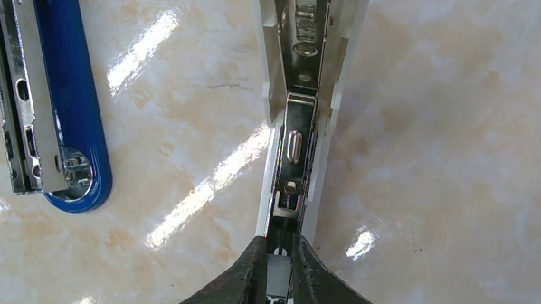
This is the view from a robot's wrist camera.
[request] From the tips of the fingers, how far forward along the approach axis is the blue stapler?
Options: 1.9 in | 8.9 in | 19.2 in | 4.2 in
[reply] 1.9 in
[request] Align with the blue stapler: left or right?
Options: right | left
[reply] left
